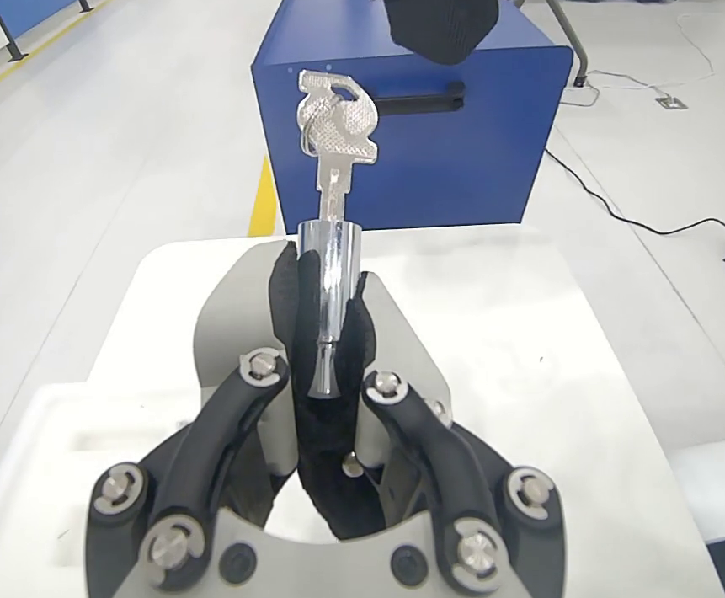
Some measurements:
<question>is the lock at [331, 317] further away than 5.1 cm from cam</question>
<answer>Yep.</answer>
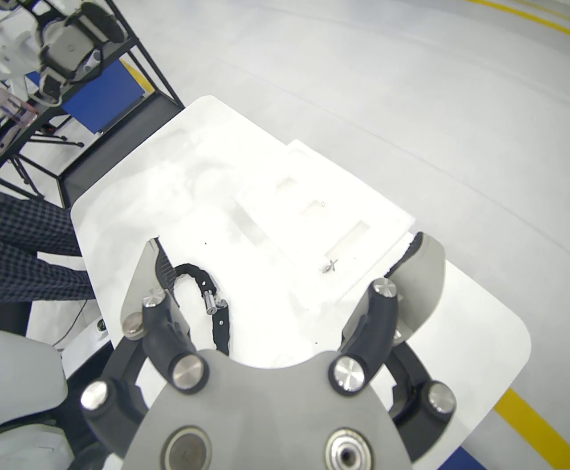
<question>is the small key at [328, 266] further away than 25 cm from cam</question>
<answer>Yep.</answer>
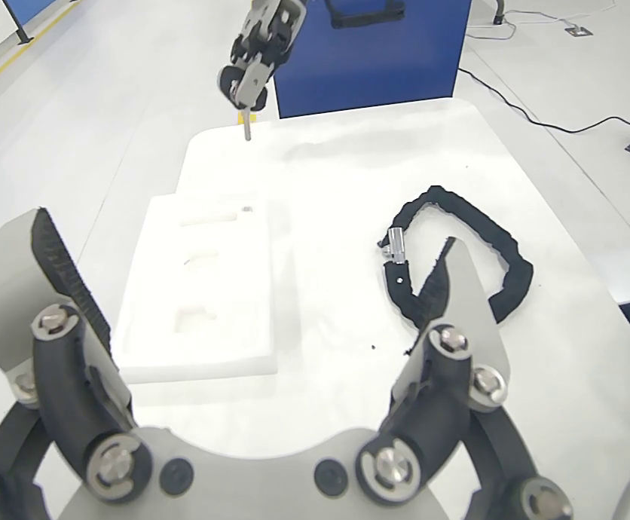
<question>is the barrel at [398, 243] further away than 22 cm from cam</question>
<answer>Yep.</answer>
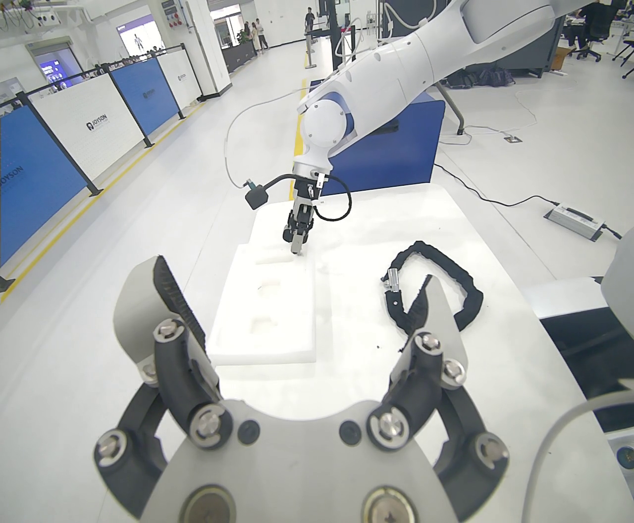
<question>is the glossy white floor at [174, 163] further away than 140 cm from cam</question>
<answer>Yep.</answer>
